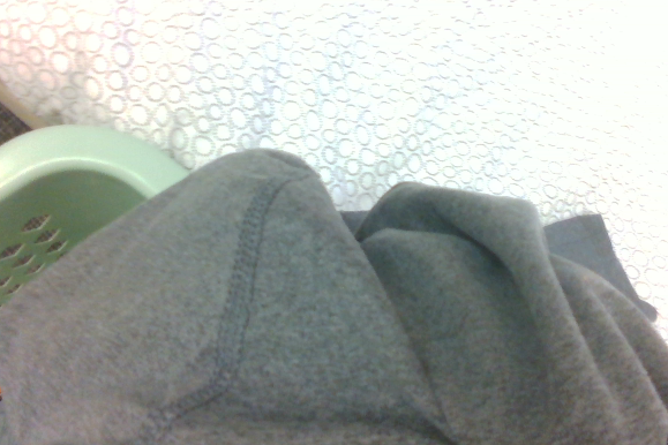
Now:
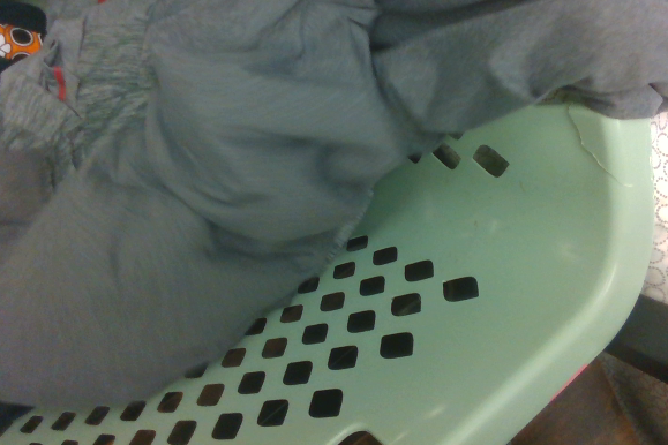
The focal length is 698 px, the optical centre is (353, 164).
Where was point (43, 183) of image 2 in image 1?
out of view
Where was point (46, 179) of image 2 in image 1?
out of view
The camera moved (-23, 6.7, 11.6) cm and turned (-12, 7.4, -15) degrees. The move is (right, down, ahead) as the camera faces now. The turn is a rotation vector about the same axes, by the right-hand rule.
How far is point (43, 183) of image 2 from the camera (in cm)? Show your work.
Match in image 1: out of view, so can't triangulate
Estimated depth ≈ 62.0 cm
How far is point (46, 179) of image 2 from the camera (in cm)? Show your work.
Match in image 1: out of view, so can't triangulate
Estimated depth ≈ 62.0 cm
